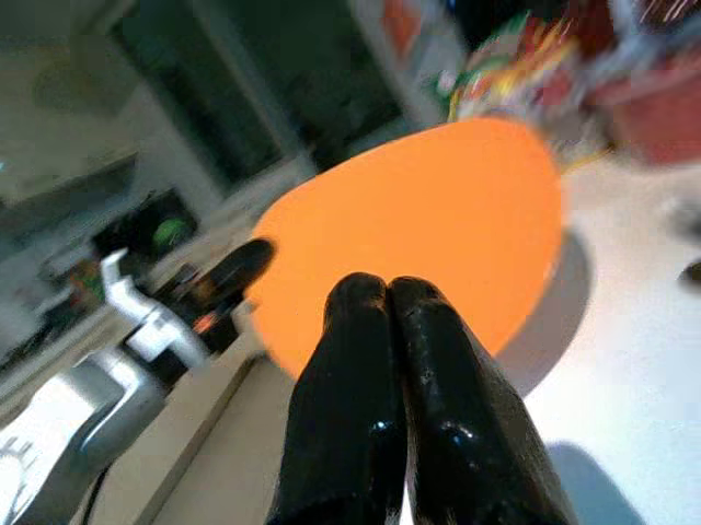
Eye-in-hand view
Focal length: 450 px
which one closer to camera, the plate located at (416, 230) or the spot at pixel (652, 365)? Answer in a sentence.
Looking at the plate located at (416, 230) and the spot at pixel (652, 365), the camera sits closer to the spot at pixel (652, 365).

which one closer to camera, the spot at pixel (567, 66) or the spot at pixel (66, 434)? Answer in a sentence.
Looking at the spot at pixel (567, 66) and the spot at pixel (66, 434), the camera sits closer to the spot at pixel (66, 434).

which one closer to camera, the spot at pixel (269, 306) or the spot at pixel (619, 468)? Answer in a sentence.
Looking at the spot at pixel (269, 306) and the spot at pixel (619, 468), the camera sits closer to the spot at pixel (619, 468).

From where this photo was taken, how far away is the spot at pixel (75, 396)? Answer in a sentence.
From the viewpoint of this photo, the spot at pixel (75, 396) is 258 mm away.

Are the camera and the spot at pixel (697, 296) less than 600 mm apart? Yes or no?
yes

